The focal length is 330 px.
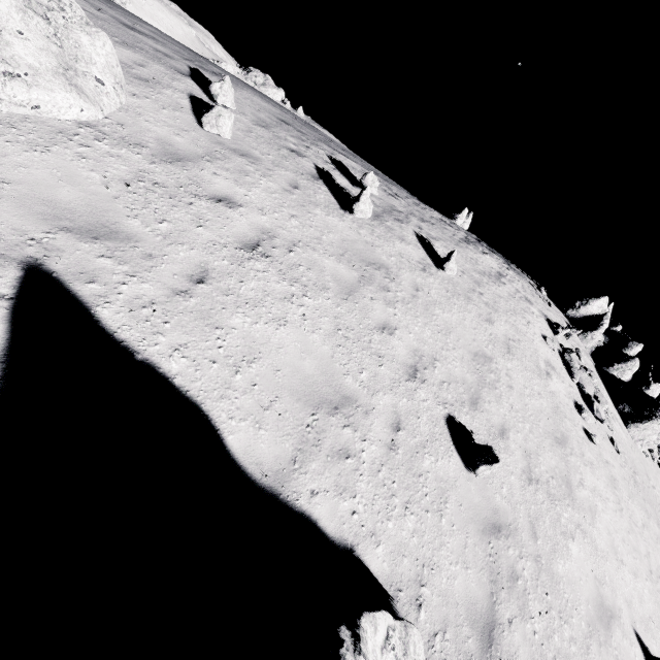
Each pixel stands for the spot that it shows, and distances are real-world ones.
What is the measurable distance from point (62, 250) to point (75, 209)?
0.75 metres

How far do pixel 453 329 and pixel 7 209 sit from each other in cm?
896

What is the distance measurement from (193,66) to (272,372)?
9.81m

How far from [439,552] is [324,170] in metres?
9.74

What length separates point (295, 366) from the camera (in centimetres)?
519

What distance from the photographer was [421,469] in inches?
226

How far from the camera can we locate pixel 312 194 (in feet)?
27.8

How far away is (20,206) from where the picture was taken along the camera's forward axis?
400 cm

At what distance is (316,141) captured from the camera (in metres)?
11.2

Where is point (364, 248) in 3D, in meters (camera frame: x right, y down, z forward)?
(0.89, -2.12, 8.52)

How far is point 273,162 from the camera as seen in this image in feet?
27.0

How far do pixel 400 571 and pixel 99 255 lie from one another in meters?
5.84

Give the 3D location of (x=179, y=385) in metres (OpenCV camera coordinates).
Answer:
(-1.82, 0.67, 4.00)

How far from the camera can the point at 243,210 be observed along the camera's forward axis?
6.46 meters

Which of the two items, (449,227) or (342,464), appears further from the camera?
(449,227)

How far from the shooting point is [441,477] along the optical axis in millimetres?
5949

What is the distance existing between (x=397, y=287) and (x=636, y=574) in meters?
10.6

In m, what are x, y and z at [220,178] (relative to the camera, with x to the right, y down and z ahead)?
(-2.19, -3.01, 6.57)

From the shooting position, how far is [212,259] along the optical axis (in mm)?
5328

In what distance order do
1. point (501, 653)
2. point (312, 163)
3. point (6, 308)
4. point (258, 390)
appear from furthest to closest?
point (312, 163) → point (501, 653) → point (258, 390) → point (6, 308)

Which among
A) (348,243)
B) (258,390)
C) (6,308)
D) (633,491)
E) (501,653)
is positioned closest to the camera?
(6,308)

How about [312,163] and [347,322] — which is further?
[312,163]

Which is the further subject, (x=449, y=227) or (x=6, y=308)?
(x=449, y=227)
